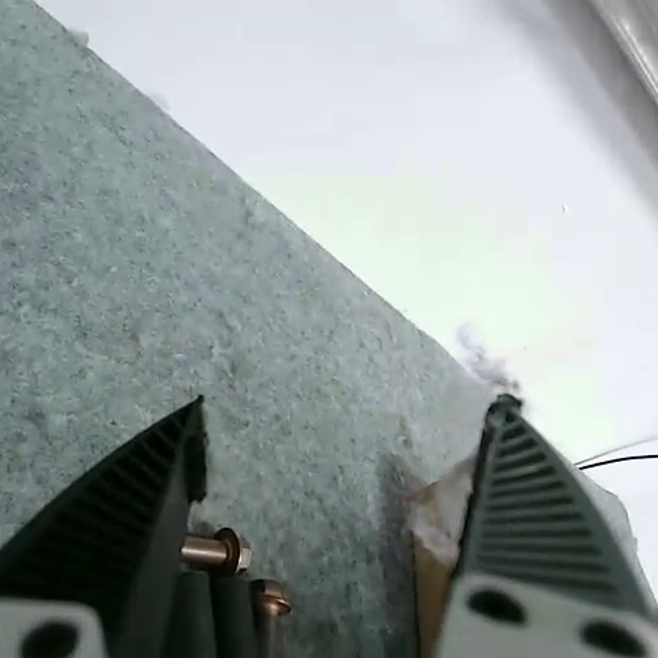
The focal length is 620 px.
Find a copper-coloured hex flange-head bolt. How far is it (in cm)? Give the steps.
Pixel: (225, 554)
Edges: (212, 570), (222, 528)
Size in pixels = √((222 − 212)² + (570 − 528)²) = 43 px
Physical size ≈ 1.8 cm
Depth = focal length × physical size / size in pixels = 620 × 1.8 / 43 = 26.0 cm
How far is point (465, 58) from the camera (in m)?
0.416
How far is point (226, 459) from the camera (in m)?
0.291
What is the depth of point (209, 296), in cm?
35.7
